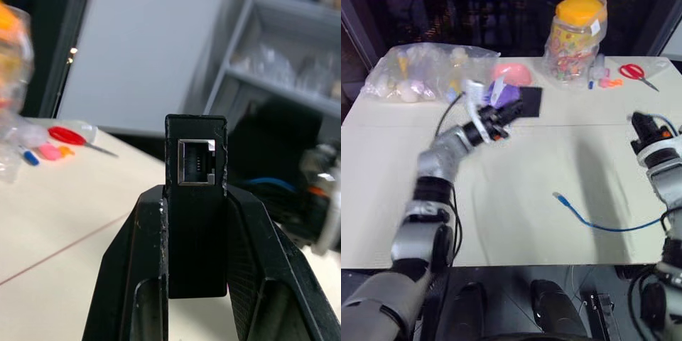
- If you measured from the camera, would point (67,135) or point (21,294) be closer?
= point (21,294)
- Give me the depth of the small black box at (196,213). Answer in centimetres.
= 8.8
- Looking at this photo, what's the depth of point (193,208)? Answer in centimetres.
= 8.8
- What's the 3D distance the small black box at (196,213) to point (67,135)? Answer in centimetres.
= 61.2
- is point (38,278) nearer to camera compared to point (72,122)
(Y/N)
= Y
- Tell me how far into the scene point (250,326) sits, measured from the camera. Answer in centimetres.
= 6.6
